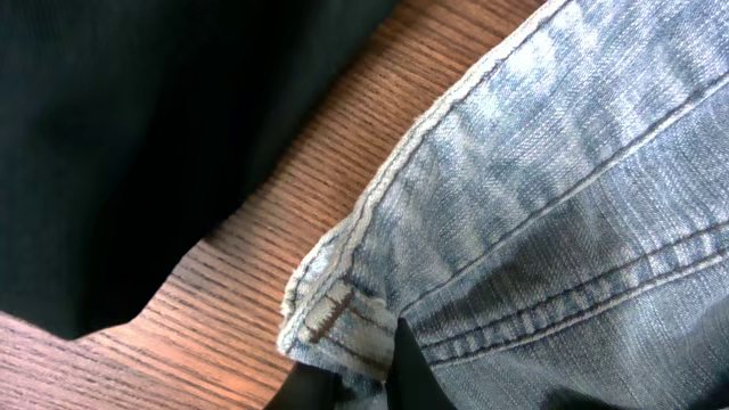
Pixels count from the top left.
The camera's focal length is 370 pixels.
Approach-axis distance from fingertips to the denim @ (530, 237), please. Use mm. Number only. 13
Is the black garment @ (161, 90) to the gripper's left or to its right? left
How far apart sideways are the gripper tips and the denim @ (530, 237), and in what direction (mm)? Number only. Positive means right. +44
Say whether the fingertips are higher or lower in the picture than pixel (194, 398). higher
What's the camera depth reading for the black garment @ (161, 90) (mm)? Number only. 53
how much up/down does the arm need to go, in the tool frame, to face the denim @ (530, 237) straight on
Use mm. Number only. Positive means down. -22
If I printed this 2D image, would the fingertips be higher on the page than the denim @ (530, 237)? no
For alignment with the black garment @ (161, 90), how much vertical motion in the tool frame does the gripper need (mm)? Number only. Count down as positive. -64
